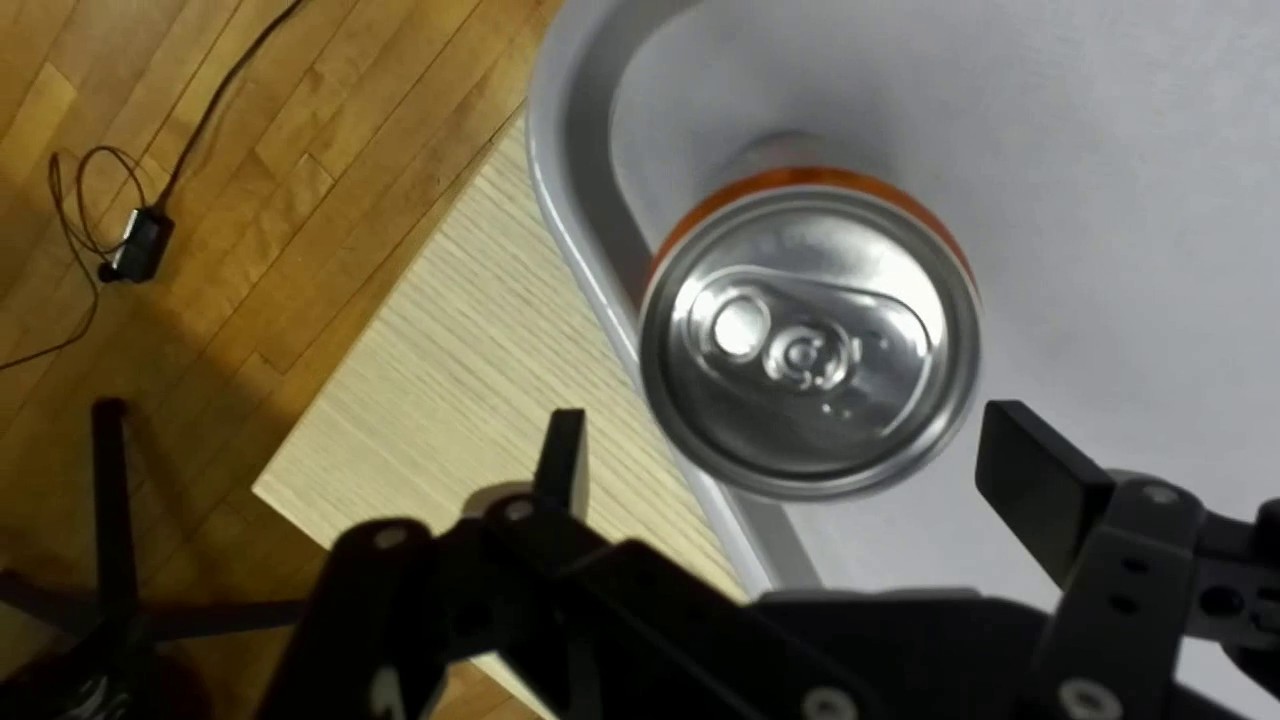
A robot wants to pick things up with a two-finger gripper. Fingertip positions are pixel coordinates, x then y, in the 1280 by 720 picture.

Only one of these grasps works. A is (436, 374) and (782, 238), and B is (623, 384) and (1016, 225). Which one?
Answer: B

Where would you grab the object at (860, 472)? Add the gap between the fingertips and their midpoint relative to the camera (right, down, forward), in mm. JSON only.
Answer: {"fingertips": [[609, 314], [1008, 286]], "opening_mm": 77, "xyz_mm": [30, -10, 144]}

